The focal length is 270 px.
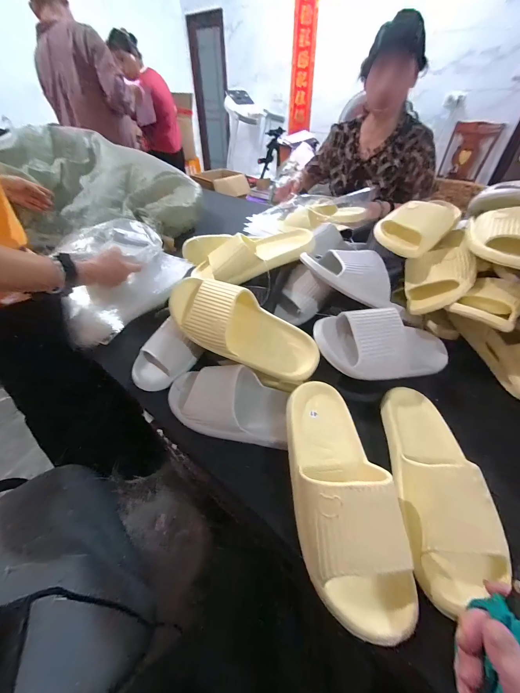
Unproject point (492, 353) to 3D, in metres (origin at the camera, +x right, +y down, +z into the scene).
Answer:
(0.425, 0.013, 0.491)

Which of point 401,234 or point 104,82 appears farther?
point 104,82

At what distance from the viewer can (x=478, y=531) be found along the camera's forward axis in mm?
297

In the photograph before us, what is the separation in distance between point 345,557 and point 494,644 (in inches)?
4.43

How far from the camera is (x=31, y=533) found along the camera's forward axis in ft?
1.97

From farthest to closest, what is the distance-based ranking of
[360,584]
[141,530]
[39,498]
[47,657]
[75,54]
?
[75,54] > [141,530] > [39,498] > [47,657] > [360,584]

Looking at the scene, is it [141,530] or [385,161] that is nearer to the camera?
[141,530]

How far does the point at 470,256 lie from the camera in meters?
0.48

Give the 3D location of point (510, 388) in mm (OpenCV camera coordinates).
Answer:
(423, 71, 455)

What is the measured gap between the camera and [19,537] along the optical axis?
0.60m

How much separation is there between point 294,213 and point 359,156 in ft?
1.59

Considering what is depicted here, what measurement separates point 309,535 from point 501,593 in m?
0.16

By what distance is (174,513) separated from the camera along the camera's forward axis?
2.586 feet

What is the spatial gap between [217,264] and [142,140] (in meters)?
2.44

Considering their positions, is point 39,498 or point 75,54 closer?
point 39,498

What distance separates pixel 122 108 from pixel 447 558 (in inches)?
79.56

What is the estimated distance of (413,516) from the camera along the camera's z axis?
30.2 cm

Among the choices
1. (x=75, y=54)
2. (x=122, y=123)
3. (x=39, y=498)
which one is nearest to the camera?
(x=39, y=498)

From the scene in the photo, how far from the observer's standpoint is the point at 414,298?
50.9 cm

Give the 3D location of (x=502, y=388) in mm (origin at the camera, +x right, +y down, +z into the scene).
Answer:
(407, 71, 452)

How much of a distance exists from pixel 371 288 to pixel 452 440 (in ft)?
0.89

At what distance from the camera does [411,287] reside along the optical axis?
513 mm

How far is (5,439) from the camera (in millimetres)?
1318
